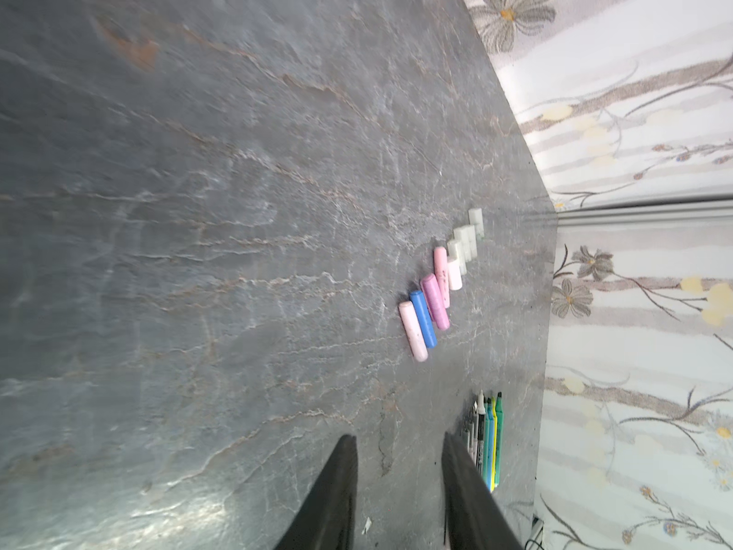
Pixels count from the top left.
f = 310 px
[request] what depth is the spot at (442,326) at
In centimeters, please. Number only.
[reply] 29.6
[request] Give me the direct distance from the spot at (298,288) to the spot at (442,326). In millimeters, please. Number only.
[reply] 161
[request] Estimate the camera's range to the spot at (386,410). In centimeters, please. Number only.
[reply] 25.9
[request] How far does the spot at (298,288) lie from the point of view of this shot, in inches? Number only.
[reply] 7.6
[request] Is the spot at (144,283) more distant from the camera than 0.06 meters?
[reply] yes
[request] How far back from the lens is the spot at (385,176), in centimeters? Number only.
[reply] 24.6
